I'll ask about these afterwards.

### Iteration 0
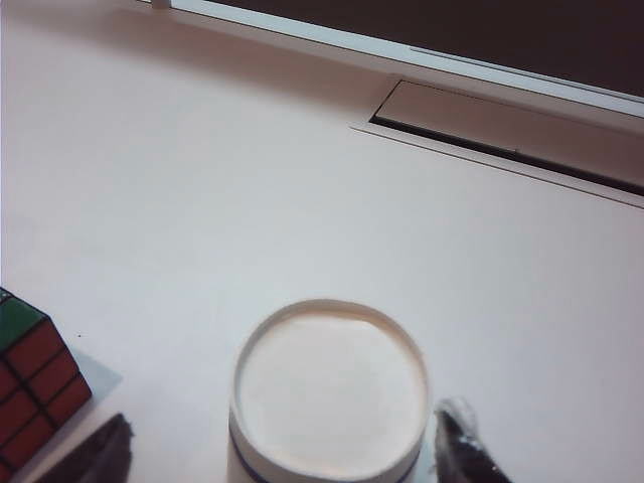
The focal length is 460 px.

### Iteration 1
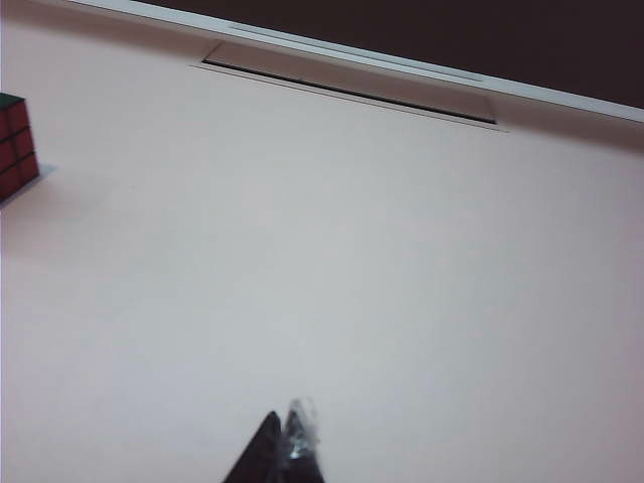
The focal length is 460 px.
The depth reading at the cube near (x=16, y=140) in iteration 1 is 30 cm.
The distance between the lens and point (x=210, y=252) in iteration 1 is 30 cm.

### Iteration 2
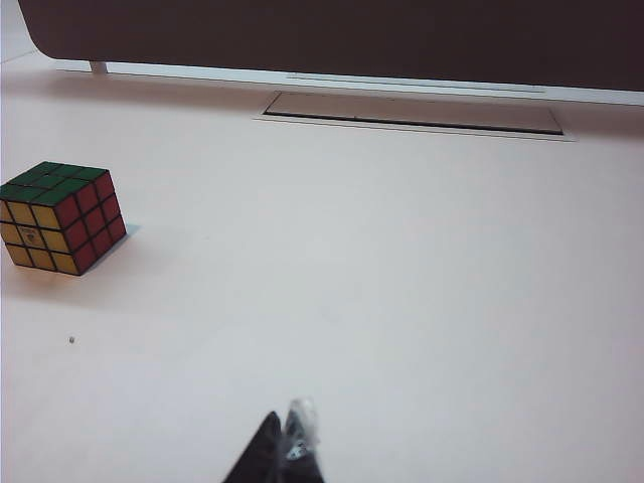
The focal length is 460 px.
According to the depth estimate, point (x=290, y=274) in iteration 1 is 30 cm from the camera.
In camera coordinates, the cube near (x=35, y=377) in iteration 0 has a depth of 17 cm.
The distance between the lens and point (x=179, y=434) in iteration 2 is 23 cm.
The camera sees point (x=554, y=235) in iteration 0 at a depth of 30 cm.
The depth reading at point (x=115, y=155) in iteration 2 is 50 cm.
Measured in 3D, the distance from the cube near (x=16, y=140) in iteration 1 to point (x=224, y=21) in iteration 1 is 44 cm.
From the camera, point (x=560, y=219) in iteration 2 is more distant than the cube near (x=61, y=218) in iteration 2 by 9 cm.
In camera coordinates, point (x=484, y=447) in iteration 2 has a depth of 22 cm.
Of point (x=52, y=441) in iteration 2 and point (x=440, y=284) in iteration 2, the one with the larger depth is point (x=440, y=284) in iteration 2.
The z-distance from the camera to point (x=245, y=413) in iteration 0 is 11 cm.
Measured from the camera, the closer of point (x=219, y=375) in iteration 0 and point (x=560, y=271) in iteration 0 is point (x=219, y=375) in iteration 0.
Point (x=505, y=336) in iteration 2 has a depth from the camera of 28 cm.
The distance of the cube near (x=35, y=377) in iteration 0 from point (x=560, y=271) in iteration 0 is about 27 cm.
